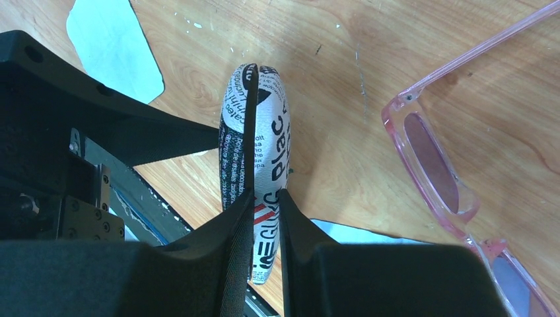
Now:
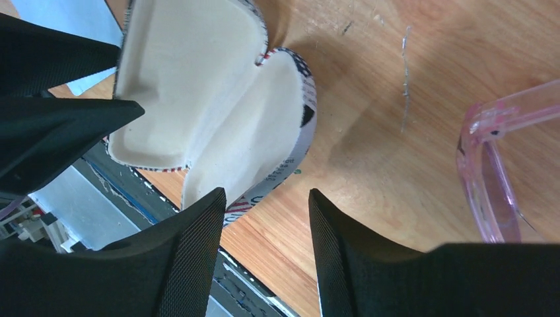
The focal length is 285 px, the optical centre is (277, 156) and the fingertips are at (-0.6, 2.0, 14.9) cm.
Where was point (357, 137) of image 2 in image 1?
[333, 133]
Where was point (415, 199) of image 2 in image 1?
[383, 182]
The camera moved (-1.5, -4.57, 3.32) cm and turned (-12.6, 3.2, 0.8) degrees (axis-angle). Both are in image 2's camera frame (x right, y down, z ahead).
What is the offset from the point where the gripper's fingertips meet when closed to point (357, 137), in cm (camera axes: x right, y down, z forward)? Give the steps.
Same point in image 1: (333, 133)
Lens distortion: small
Without the rotation = (333, 133) rotated by (12.6, -3.2, -0.8) degrees = (318, 68)
Parallax in y = 68 - 137 = -69 px
Pixels from centre = 68 - 156 = -88 px
Depth = (focal length * move down - pixels from centre * move ahead) / parallax = (285 * (-4.57) - (-88) * 3.32) / (-69) = (-1302.45 - (-292.16)) / (-69) = -1010.29 / (-69) = 14.6 cm
Right of the camera = (x - centre x) * depth / focal length = (357 - 277) * 14.6 / 285 = 4.1 cm
Down from the camera = (y - centre y) * depth / focal length = (137 - 156) * 14.6 / 285 = -1.0 cm
Offset = (right, down, depth) - fingertips = (4.1, -1.0, 14.6) - (-0.6, 2.0, 14.9) = (4.7, -3.0, -0.3) cm
Would closing now pinch that exact spot? no
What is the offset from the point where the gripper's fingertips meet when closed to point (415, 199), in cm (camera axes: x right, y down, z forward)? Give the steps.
Same point in image 1: (383, 182)
Lens distortion: small
Without the rotation = (383, 182) rotated by (12.6, -3.2, -0.8) degrees = (366, 118)
Parallax in y = 118 - 199 = -81 px
Pixels from centre = 118 - 156 = -38 px
Depth = (focal length * move down - pixels from centre * move ahead) / parallax = (285 * (-4.57) - (-38) * 3.32) / (-81) = (-1302.45 - (-126.16)) / (-81) = -1176.29 / (-81) = 14.5 cm
Right of the camera = (x - centre x) * depth / focal length = (415 - 277) * 14.5 / 285 = 7.0 cm
Down from the camera = (y - centre y) * depth / focal length = (199 - 156) * 14.5 / 285 = 2.2 cm
Offset = (right, down, depth) - fingertips = (7.0, 2.2, 14.5) - (-0.6, 2.0, 14.9) = (7.6, 0.2, -0.4) cm
Would closing now pinch that exact spot? no
